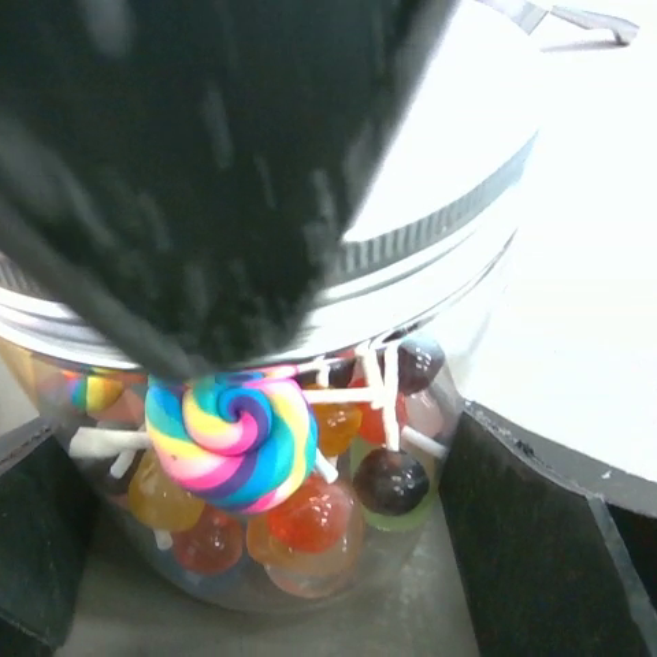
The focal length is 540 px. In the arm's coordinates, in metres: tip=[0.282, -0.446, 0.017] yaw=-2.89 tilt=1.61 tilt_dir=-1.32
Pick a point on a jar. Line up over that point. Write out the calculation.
Jar: pixel (273, 485)
Going straight down, the gripper lands at: (270, 410)
Error right in the image ≈ 0.003 m
Error up in the image ≈ -0.051 m
Image right, in the arm's axes = (cos(yaw), sin(yaw)) = (cos(-2.89), sin(-2.89)) = (-0.969, -0.249)
Image up, in the arm's axes = (-sin(yaw), cos(yaw)) = (0.249, -0.969)
Move = error right · image right + error up · image up = 0.003 · (-0.969, -0.249) + (-0.051) · (0.249, -0.969) = (-0.016, 0.049) m
New position = tip + move = (0.282, -0.446) + (-0.016, 0.049) = (0.266, -0.397) m
Distance to move = √((-0.016)² + 0.049²) = 0.052 m
Lined up before moving (within 0.02 m)? 0.052 ≥ 0.02, so no
